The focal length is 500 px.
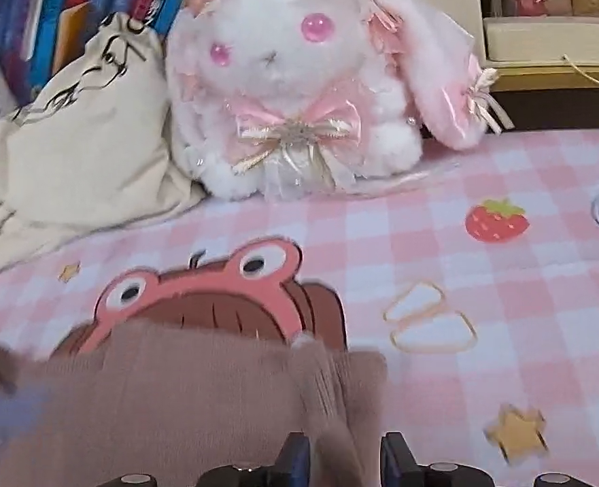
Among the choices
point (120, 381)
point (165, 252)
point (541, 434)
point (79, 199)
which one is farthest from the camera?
point (79, 199)

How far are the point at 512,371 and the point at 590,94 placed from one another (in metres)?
0.28

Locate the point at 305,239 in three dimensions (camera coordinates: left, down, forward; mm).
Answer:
(-4, -2, 315)

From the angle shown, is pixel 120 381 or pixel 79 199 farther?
pixel 79 199

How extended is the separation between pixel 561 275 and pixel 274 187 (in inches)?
7.67

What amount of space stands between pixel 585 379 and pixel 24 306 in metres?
0.38

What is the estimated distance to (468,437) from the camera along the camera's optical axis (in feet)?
0.61

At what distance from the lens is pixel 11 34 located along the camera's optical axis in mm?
445

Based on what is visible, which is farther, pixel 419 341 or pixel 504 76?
pixel 504 76

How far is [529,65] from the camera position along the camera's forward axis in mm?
353

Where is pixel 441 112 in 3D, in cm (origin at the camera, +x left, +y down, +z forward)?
(-8.8, -8.5, 30.6)

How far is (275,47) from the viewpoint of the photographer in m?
0.28

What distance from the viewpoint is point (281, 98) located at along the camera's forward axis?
307mm

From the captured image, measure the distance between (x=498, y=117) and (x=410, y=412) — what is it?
0.23 metres

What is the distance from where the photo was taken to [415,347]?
0.23 m

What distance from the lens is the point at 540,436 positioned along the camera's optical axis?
0.580ft

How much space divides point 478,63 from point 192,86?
194 mm

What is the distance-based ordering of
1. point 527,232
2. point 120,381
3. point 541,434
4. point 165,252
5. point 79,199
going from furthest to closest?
point 79,199
point 165,252
point 527,232
point 120,381
point 541,434

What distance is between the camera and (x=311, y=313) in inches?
10.40

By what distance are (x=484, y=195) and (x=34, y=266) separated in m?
0.36

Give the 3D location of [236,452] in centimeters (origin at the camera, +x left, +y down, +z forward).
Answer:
(2.4, 7.7, 17.8)

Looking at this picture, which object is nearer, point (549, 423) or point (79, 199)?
point (549, 423)

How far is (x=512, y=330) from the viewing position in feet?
0.73
